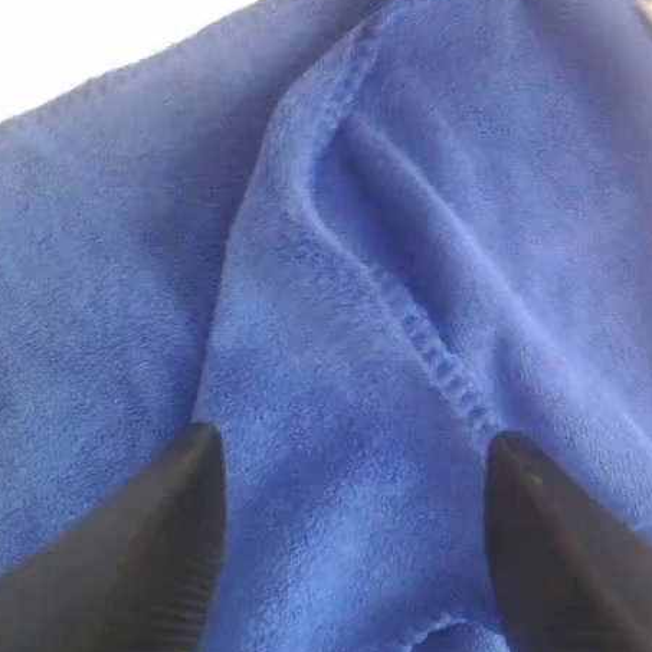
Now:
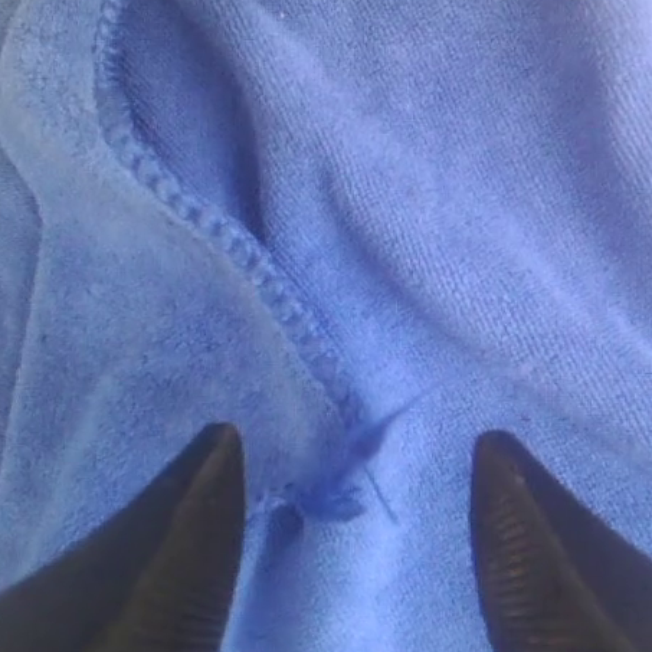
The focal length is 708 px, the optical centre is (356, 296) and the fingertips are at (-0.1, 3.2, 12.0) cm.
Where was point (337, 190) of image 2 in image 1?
[512, 356]
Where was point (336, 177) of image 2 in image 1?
[513, 346]
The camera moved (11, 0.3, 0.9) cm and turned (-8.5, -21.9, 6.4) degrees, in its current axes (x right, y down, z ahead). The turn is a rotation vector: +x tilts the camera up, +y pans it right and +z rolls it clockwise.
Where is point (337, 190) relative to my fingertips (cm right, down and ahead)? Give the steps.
Match in image 1: (512, 356)
Lens distortion: small
Corrected for the turn = (512, 356) rotated by (8.5, 21.9, -6.4) degrees = (840, 213)
Shift in x = 840 - 337 = 503 px
Pixels from centre = 840 - 356 = 484 px
Depth = (focal length * move right - pixels from centre * move ahead) / shift = (708 * 11 - 484 * 0.9) / 503 = (7788 - 435.6) / 503 = 7352.4 / 503 = 14.6 cm
Right of the camera = (x - centre x) * depth / focal length = (337 - 356) * 14.6 / 708 = -0.4 cm
Down from the camera = (y - centre y) * depth / focal length = (190 - 296) * 14.6 / 708 = -2.2 cm
Offset = (right, down, depth) - fingertips = (-0.4, -2.2, 14.6) - (-0.1, 3.2, 12.0) = (-0.3, -5.4, 2.6) cm
Between the fingers? no
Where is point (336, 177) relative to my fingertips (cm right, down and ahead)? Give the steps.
Match in image 1: (513, 346)
Lens distortion: small
Corrected for the turn = (513, 346) rotated by (8.5, 21.9, -6.4) degrees = (841, 201)
Shift in x = 841 - 336 = 505 px
Pixels from centre = 841 - 356 = 485 px
Depth = (focal length * move right - pixels from centre * move ahead) / shift = (708 * 11 - 485 * 0.9) / 505 = (7788 - 436.5) / 505 = 7351.5 / 505 = 14.6 cm
Right of the camera = (x - centre x) * depth / focal length = (336 - 356) * 14.6 / 708 = -0.4 cm
Down from the camera = (y - centre y) * depth / focal length = (177 - 296) * 14.6 / 708 = -2.5 cm
Offset = (right, down, depth) - fingertips = (-0.4, -2.5, 14.6) - (-0.1, 3.2, 12.0) = (-0.3, -5.7, 2.6) cm
Between the fingers? no
